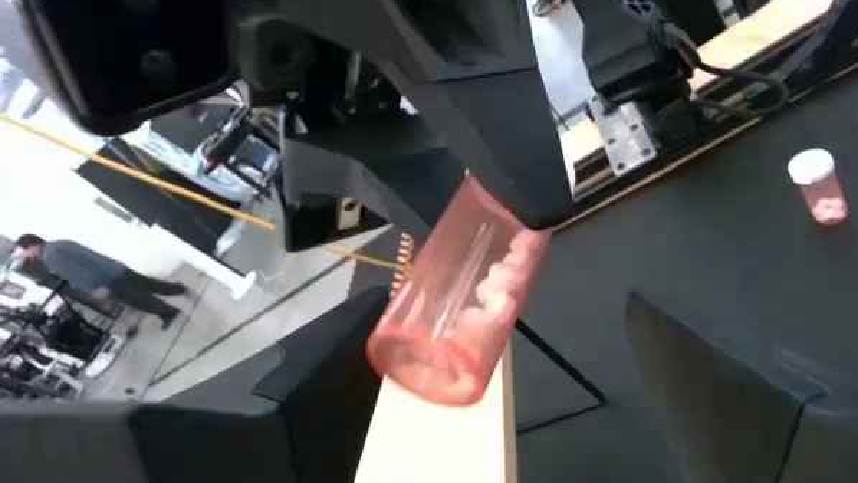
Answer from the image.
* **gap fingertips the white cap:** 0.34 metres
* **the pink bottle seen at 436,345 depth value:** 0.08 metres
* **the pink bottle seen at 436,345 lateral side:** left
